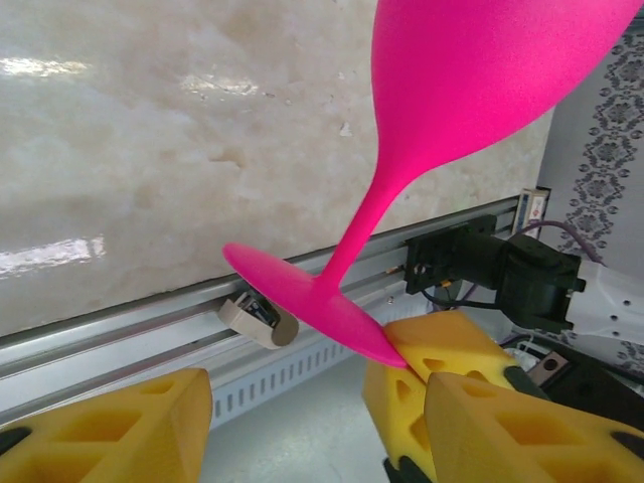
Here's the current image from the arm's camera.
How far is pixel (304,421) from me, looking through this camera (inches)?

16.6 inches

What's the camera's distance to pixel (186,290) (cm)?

27.7 centimetres

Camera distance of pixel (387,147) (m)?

0.132 metres

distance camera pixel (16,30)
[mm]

177 millimetres

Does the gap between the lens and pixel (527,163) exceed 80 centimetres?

Nope

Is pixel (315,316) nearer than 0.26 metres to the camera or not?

Yep

